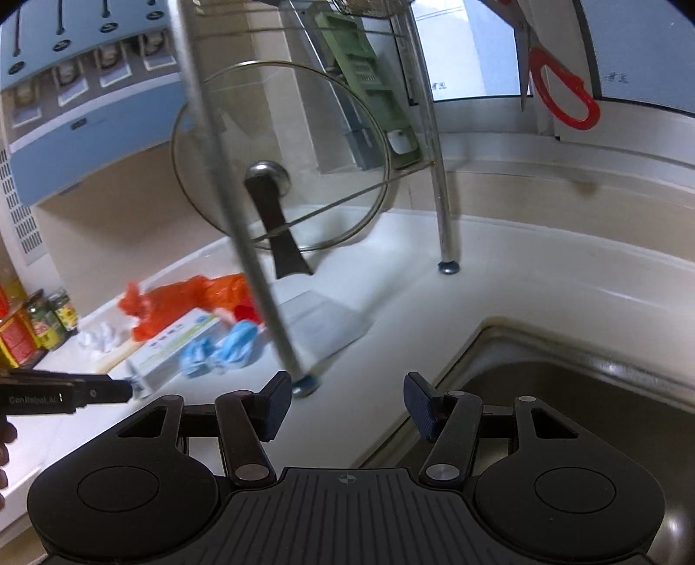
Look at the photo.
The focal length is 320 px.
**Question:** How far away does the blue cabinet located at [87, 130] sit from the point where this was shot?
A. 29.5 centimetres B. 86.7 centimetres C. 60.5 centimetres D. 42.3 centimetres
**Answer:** A

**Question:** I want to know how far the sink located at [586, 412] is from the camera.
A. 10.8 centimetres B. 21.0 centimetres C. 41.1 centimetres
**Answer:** B

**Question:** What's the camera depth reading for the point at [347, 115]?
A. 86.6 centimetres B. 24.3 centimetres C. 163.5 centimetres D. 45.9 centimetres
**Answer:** D

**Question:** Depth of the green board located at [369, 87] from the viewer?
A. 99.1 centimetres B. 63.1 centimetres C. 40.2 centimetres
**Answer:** C

